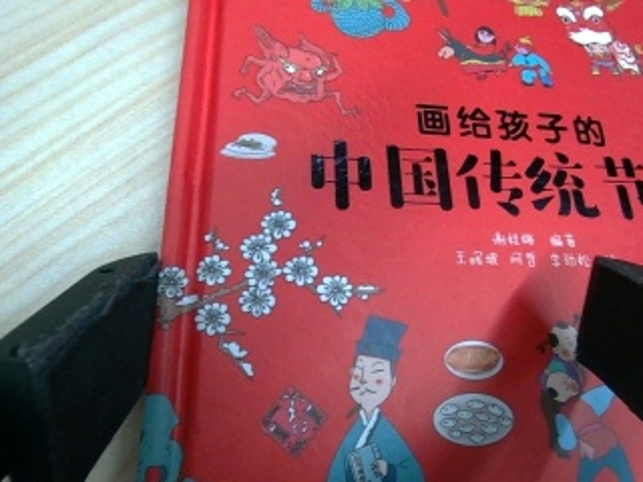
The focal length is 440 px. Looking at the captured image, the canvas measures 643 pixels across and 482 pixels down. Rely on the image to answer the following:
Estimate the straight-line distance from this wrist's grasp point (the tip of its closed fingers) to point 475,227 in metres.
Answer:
0.029

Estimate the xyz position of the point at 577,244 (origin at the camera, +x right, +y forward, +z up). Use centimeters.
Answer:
(5.8, 9.6, -0.1)

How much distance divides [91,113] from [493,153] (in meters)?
0.103

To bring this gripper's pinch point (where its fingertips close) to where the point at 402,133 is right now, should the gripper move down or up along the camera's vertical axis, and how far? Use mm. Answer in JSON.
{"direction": "up", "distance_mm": 33}

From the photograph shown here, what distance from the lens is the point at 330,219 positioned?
0.309 feet

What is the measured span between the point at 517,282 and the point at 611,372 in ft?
0.078

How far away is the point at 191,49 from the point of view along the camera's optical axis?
4.13 inches

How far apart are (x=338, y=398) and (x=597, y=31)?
0.409 feet

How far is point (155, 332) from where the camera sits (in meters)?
0.084

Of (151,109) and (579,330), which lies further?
(151,109)

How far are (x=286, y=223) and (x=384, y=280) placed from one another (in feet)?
0.079

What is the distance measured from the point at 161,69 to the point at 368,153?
0.219 ft

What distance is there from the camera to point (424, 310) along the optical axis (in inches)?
3.52

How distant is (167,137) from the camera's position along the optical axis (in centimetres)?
11.6

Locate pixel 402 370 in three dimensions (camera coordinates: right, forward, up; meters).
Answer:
(0.016, 0.086, -0.026)

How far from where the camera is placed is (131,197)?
11.0 centimetres

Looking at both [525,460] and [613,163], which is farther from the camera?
[613,163]

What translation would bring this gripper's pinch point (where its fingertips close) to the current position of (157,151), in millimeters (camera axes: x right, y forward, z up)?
(-55, 1, 31)

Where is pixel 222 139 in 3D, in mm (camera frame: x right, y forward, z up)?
(-22, 99, 23)

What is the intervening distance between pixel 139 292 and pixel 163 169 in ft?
0.147

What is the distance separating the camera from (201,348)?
0.277 ft

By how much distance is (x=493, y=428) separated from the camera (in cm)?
8.3

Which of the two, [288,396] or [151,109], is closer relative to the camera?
[288,396]

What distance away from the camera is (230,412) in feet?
0.267

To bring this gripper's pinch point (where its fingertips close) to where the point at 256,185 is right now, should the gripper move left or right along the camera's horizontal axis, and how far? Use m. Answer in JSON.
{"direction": "left", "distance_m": 0.027}
